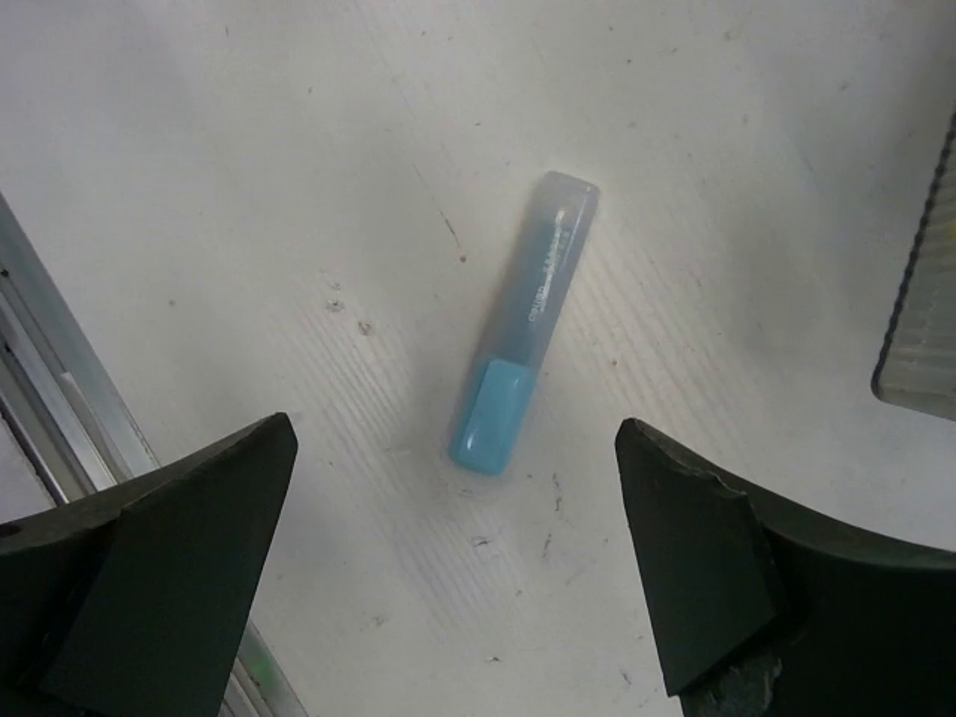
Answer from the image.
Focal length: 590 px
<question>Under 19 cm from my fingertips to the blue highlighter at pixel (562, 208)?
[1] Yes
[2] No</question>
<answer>[1]</answer>
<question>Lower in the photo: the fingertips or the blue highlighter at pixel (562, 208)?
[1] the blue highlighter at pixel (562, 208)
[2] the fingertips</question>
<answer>[2]</answer>
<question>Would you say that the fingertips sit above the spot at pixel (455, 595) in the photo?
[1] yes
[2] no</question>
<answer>[1]</answer>
